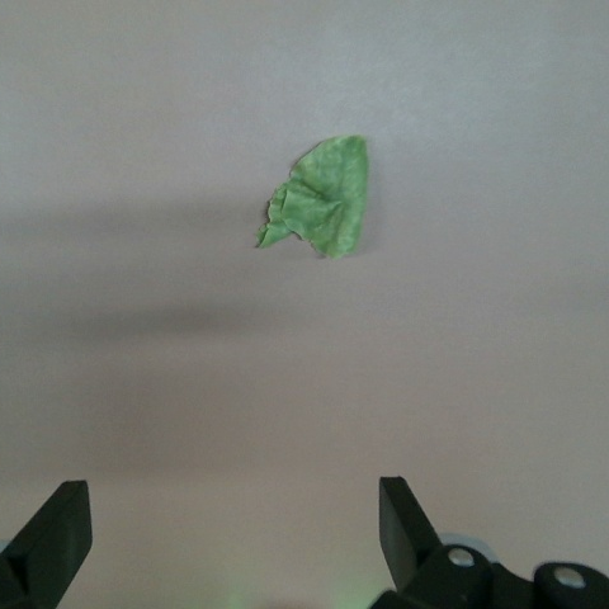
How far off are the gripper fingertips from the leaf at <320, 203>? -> ~354 mm
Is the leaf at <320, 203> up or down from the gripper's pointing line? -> up
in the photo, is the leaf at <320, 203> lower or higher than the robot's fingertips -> higher
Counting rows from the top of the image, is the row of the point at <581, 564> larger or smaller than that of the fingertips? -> larger
